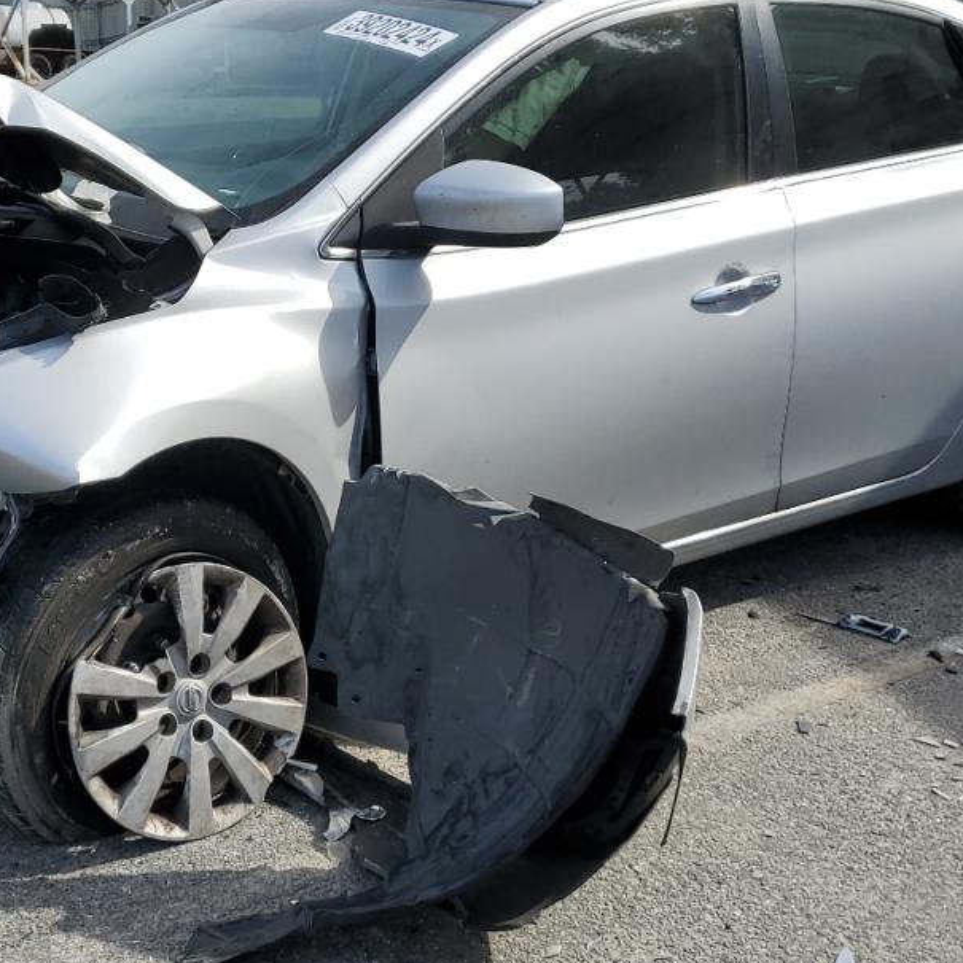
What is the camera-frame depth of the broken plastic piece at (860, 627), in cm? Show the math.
Opposite edges: (799, 611), (907, 641)
Physical size parallel to the image plane ≈ 30.8 cm
Size in pixels = √((907 - 799)² + (641 - 611)²) = 112 px
Focal length ≈ 1700 px
Distance = focal length × physical size / size in pixels = 1700 × 30.8 / 112 = 467.5 cm
